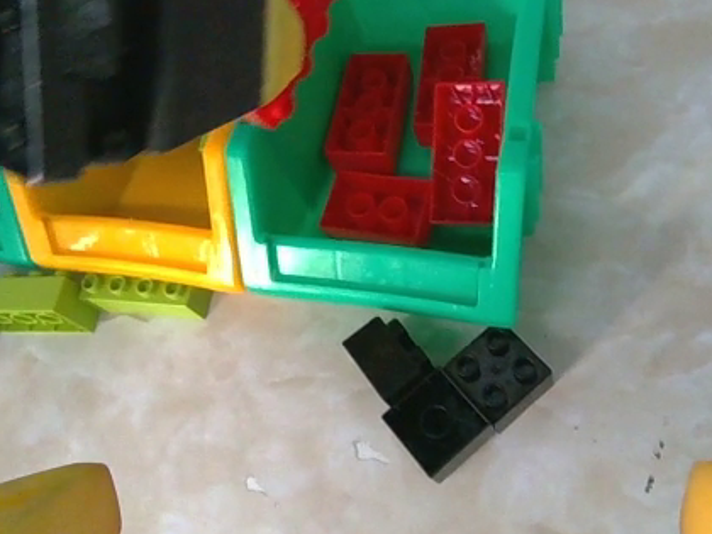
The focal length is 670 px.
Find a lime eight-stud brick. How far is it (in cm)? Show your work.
Location: (119, 295)
Edges: (81, 290), (209, 304)
Span in pixels = √((209 − 81)² + (304 − 290)²) = 129 px
True span ≈ 6.5 cm
Depth = focal length × true span / span in pixels = 670 × 6.5 / 129 = 33.8 cm
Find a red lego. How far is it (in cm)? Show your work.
Location: (470, 109)
Edges: (465, 225), (470, 82)
Span in pixels = √((470 − 465)² + (225 − 82)²) = 143 px
True span ≈ 6.4 cm
Depth = focal length × true span / span in pixels = 670 × 6.4 / 143 = 30.0 cm
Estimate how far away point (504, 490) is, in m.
0.265
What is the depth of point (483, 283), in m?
0.260
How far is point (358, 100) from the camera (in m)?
0.340
